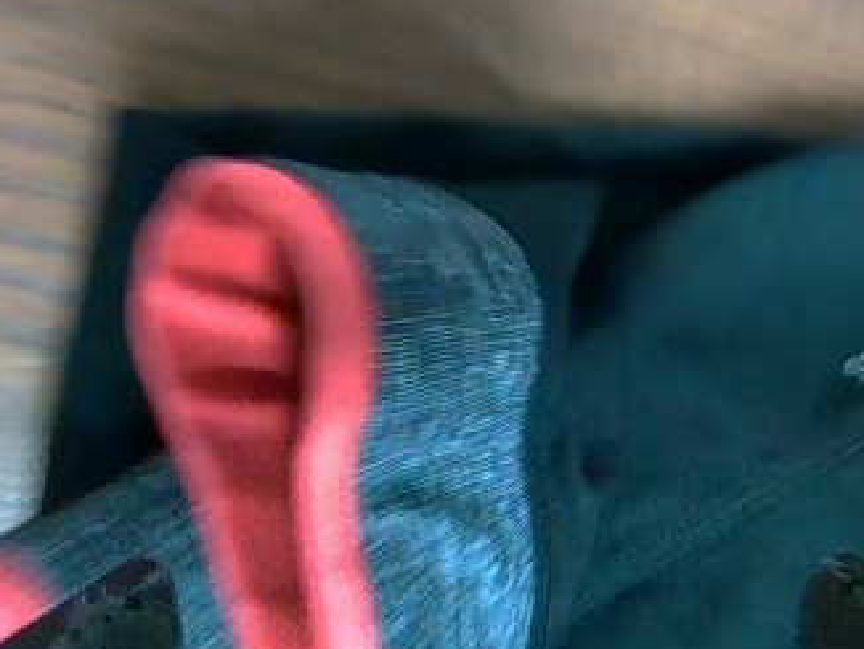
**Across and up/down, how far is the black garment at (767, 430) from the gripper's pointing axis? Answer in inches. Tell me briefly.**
Move 3.0 inches to the right and 2.5 inches down.

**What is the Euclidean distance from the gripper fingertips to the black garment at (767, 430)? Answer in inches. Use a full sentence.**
Measured at the fingertips, my distance to the black garment is 6.3 inches.

